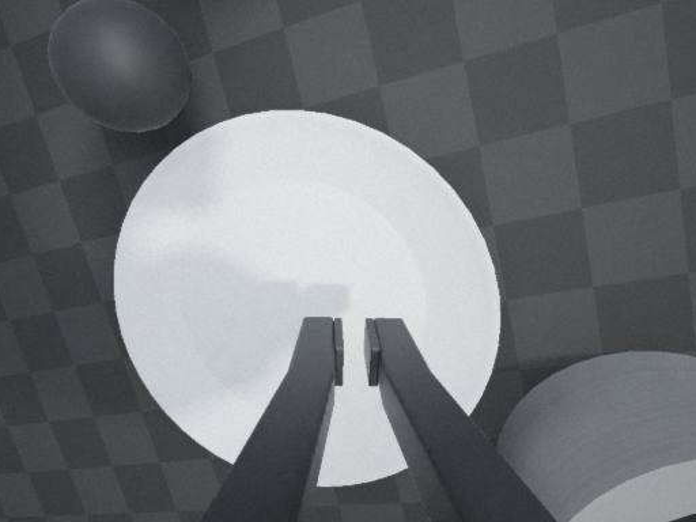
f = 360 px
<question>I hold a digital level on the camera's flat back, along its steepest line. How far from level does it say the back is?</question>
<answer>about 18°</answer>
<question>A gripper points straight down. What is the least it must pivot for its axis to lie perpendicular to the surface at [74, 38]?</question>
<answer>about 9°</answer>
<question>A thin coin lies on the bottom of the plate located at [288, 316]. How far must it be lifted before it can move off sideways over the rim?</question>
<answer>about 0.009 meters</answer>
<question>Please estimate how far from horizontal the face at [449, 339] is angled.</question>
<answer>about 19°</answer>
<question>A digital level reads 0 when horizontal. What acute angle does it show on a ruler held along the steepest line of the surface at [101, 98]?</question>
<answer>about 37°</answer>
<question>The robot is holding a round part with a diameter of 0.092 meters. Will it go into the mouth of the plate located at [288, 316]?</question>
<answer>yes</answer>
